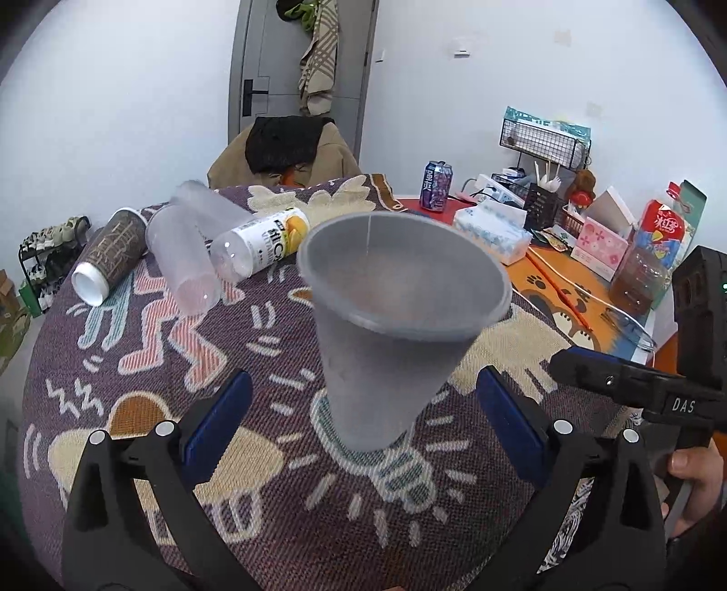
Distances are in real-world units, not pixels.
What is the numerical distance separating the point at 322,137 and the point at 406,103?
2.387 ft

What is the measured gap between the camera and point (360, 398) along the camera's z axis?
0.118 m

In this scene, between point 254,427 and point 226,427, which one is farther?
point 254,427

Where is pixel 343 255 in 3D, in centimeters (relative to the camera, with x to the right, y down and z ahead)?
(-1.0, -1.7, 13.6)

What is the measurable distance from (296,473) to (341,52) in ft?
6.560

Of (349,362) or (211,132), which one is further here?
(211,132)

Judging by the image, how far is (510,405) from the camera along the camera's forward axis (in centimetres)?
8.2

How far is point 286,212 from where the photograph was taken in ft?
1.157

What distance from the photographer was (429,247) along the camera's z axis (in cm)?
14.2

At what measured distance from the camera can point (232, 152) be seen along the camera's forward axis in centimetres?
89.5

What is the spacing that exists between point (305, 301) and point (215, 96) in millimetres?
1623

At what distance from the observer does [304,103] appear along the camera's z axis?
1366 millimetres

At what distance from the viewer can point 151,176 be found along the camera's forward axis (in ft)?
4.004

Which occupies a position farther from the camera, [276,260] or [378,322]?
[276,260]

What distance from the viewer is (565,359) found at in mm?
122

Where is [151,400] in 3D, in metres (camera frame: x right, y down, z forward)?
(-0.183, 0.094, 0.176)

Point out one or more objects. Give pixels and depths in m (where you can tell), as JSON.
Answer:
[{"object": "patterned cloth", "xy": [136, 363], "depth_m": 0.201}, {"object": "can", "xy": [436, 186], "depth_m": 0.581}, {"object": "frosted grey plastic cup", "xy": [390, 327], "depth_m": 0.076}, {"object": "brown paper cup", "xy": [111, 254]}, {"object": "vitamin bottle", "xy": [261, 247], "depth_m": 0.311}]

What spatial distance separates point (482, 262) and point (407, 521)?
0.172 m
